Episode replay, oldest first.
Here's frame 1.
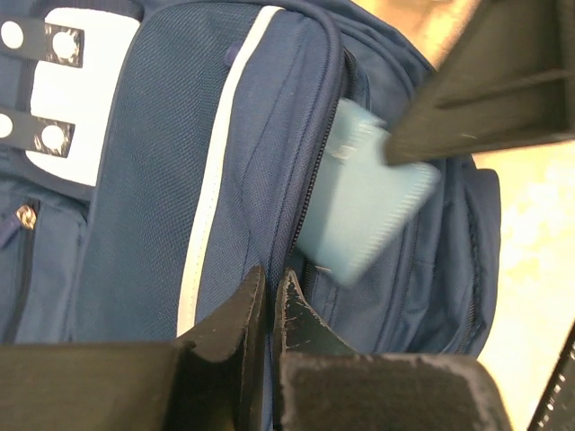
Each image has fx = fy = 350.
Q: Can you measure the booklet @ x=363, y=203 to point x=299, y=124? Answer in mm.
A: 60
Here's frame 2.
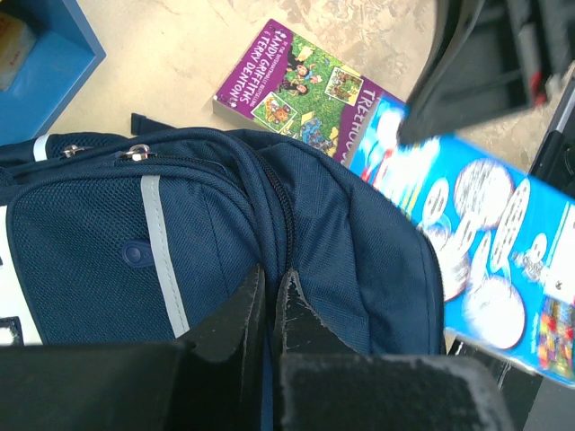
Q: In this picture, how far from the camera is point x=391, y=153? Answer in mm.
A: 234
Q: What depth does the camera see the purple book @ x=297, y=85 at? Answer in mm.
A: 401
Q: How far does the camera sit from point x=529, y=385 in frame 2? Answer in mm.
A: 413
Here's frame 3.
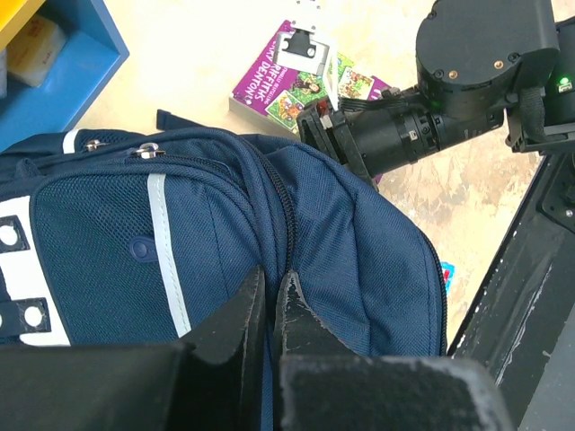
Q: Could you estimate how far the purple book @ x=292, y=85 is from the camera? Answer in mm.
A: 413
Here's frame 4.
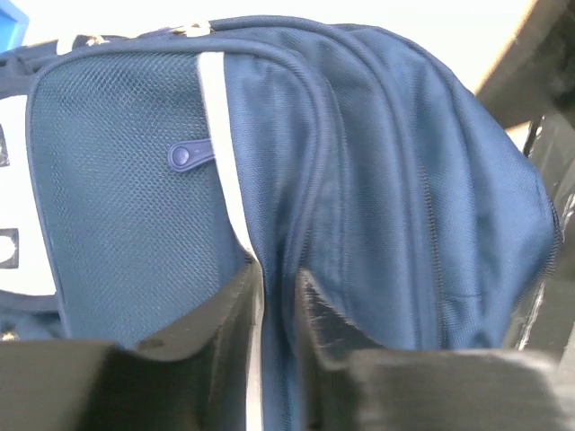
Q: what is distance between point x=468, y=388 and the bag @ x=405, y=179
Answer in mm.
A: 120
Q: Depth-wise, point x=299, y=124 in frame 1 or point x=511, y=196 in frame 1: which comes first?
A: point x=299, y=124 in frame 1
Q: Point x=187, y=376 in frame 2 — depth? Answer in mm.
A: 38
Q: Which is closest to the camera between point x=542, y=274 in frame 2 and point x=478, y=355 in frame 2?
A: point x=542, y=274 in frame 2
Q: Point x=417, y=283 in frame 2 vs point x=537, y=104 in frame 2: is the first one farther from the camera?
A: No
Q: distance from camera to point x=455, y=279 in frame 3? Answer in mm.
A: 436
